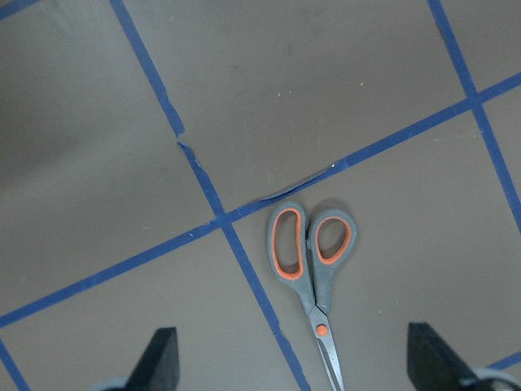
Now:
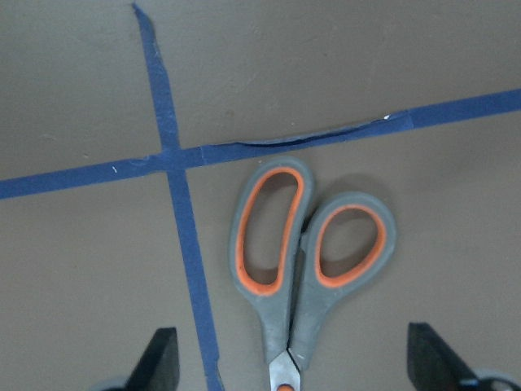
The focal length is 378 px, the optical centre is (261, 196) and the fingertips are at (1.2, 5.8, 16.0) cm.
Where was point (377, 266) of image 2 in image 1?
[350, 245]
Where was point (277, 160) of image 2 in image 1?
[281, 205]
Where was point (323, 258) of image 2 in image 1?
[321, 249]
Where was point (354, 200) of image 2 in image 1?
[329, 215]
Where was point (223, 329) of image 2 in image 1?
[277, 305]
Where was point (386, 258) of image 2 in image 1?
[354, 240]
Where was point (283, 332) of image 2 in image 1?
[311, 295]
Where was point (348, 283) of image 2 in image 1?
[338, 258]
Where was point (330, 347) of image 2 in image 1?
[339, 296]
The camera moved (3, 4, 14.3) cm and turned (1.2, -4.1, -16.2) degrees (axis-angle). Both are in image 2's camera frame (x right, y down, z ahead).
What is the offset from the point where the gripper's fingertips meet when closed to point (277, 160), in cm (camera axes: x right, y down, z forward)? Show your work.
Same point in image 1: (281, 205)
Lens distortion: small
With the camera's turn undone = (281, 205) rotated by (-1.2, 4.1, 16.2) degrees = (303, 222)
Parallax in y = 222 - 160 = 62 px
Pixels from centre = 222 - 196 = 26 px
Depth = (focal length × move down - pixels from centre × move ahead) / parallax = (378 × 4 - 26 × 14.3) / 62 = (1512 - 371.8) / 62 = 1140.2 / 62 = 18.4 cm
Right of the camera = (x - centre x) × depth / focal length = (277 - 261) × 18.4 / 378 = 0.8 cm
Down from the camera = (y - centre y) × depth / focal length = (160 - 196) × 18.4 / 378 = -1.8 cm
Offset = (right, down, depth) - fingertips = (0.8, -1.8, 18.4) - (1.2, 5.8, 16.0) = (-0.4, -7.6, 2.4) cm
Between the fingers? no
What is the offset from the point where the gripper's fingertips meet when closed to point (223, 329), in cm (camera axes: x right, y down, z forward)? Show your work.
Same point in image 1: (277, 305)
Lens distortion: small
With the camera's turn undone = (277, 305) rotated by (-1.2, 4.1, 16.2) degrees = (272, 318)
Parallax in x = 272 - 223 = 49 px
Pixels from centre = 272 - 261 = 11 px
Depth = (focal length × move right - pixels from centre × move ahead) / parallax = (378 × 3 - 11 × 14.3) / 49 = (1134 - 157.3) / 49 = 976.7 / 49 = 19.9 cm
Right of the camera = (x - centre x) × depth / focal length = (223 - 261) × 19.9 / 378 = -2.0 cm
Down from the camera = (y - centre y) × depth / focal length = (329 - 196) × 19.9 / 378 = 7.0 cm
Offset = (right, down, depth) - fingertips = (-2.0, 7.0, 19.9) - (1.2, 5.8, 16.0) = (-3.2, 1.2, 3.9) cm
Between the fingers? no
